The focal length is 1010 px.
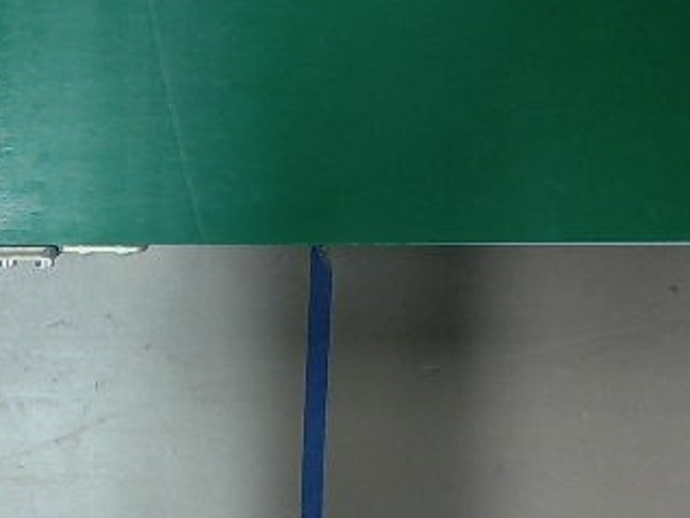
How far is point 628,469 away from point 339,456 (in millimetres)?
136

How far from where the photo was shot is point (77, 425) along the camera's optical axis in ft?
1.50

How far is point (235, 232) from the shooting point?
1.244ft

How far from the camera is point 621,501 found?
0.49 metres

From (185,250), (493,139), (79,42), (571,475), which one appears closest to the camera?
(79,42)

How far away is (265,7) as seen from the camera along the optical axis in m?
0.37

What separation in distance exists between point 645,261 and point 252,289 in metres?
0.18

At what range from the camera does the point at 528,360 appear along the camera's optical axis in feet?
1.56

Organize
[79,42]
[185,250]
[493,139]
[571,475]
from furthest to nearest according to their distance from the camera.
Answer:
[571,475] → [185,250] → [493,139] → [79,42]

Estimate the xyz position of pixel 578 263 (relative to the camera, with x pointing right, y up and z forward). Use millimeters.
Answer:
(105, -2, 473)

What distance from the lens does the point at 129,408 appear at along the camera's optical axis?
0.46m

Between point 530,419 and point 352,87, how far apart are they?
0.630ft

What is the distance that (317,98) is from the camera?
0.38 meters

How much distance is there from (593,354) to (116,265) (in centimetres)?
22.3

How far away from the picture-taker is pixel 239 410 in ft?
1.52

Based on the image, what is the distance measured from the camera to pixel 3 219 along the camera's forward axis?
368 millimetres

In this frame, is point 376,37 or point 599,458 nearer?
point 376,37

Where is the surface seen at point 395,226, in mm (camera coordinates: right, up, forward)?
(19, 12, 387)

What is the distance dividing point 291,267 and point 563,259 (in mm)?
123

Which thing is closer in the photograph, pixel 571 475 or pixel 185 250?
pixel 185 250

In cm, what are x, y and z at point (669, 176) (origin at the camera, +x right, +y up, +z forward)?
(12.1, 3.1, 39.6)

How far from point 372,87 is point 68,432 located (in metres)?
0.21

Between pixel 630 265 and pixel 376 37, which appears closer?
pixel 376 37
